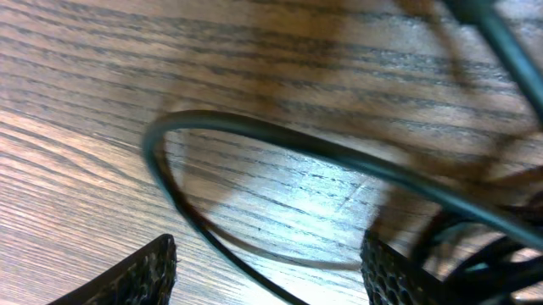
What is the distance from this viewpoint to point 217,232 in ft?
0.346

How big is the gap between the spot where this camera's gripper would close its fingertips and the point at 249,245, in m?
0.014

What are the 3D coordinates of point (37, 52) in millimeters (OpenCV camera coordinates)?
(-65, -28, 76)

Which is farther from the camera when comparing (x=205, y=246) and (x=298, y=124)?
(x=205, y=246)

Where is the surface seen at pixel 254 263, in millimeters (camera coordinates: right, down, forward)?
(-7, 45, 112)

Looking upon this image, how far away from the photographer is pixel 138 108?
80 millimetres

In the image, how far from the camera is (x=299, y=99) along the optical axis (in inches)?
2.79

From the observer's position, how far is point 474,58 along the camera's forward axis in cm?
5.9

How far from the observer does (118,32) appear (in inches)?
2.73

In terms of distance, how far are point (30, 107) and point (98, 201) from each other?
4.0cm

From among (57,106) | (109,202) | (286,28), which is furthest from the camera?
(109,202)

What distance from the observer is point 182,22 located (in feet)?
0.214

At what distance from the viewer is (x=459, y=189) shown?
77mm

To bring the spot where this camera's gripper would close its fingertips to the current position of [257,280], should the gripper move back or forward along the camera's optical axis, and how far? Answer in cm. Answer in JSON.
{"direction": "forward", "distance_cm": 2.4}

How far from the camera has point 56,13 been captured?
6.9 centimetres

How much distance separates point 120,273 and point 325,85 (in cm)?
6.7

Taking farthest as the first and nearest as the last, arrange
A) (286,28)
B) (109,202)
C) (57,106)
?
(109,202) → (57,106) → (286,28)

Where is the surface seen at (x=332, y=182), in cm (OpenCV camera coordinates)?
(1.8, 0.9, 8.3)

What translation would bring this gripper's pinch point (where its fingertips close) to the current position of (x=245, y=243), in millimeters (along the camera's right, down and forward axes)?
(-9, 1, 11)

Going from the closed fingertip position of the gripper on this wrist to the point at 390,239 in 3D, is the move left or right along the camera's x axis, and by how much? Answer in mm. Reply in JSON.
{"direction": "right", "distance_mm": 41}

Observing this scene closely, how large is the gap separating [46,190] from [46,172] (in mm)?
11

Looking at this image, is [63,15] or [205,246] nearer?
[63,15]

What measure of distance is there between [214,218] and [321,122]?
5.5 cm

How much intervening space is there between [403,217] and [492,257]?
33 mm

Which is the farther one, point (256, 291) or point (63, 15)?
point (256, 291)

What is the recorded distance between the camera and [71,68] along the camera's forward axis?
7.7 cm
